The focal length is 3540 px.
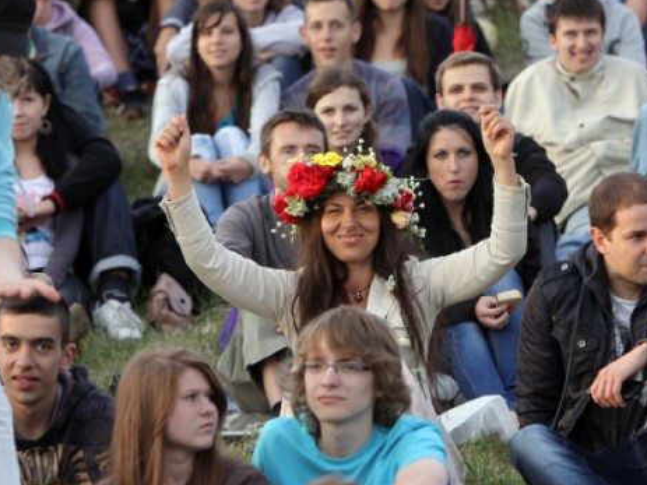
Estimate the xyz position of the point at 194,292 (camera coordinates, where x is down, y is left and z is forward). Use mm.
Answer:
(252, 644, 17728)

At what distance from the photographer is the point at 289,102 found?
18.7 meters

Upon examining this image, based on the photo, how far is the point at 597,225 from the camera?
39.1ft

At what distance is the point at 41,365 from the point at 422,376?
1349 mm

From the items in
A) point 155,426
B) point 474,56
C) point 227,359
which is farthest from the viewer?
point 474,56

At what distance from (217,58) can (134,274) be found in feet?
5.17

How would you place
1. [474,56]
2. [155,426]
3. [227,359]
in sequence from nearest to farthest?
[155,426] < [227,359] < [474,56]

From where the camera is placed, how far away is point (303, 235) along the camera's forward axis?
41.4 feet

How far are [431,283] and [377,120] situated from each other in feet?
18.7

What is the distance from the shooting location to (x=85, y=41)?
2209 centimetres

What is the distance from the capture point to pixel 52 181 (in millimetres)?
17673

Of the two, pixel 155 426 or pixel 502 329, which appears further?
pixel 502 329

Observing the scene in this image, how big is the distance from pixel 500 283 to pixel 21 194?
2879mm

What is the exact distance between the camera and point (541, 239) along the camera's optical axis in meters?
16.3

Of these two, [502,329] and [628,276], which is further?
[502,329]

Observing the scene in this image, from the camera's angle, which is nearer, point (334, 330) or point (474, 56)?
point (334, 330)

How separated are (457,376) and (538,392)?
283cm

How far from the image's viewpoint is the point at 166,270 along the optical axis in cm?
1774

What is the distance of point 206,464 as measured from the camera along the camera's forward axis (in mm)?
10060

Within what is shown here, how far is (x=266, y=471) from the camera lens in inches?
411

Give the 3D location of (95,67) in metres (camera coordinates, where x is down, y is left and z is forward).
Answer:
(-1.09, 1.42, 22.06)

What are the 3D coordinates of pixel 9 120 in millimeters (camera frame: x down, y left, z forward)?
(-340, 878, 9893)

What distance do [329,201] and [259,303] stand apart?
442mm
